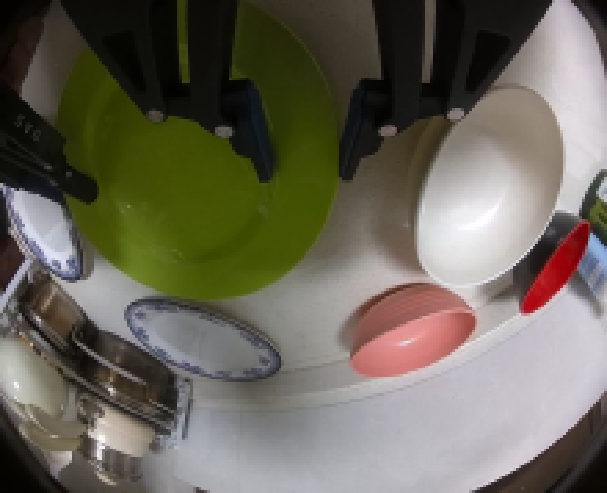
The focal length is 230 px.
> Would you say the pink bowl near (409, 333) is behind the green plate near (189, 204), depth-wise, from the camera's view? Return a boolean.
true
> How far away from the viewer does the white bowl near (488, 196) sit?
14 centimeters
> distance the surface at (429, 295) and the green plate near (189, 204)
19 centimeters
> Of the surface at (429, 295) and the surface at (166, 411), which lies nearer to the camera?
the surface at (429, 295)
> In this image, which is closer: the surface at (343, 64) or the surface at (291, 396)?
the surface at (343, 64)
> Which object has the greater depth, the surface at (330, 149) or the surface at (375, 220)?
the surface at (375, 220)
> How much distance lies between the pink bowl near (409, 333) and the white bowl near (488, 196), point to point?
16 centimeters
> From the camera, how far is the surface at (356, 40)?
9 centimeters
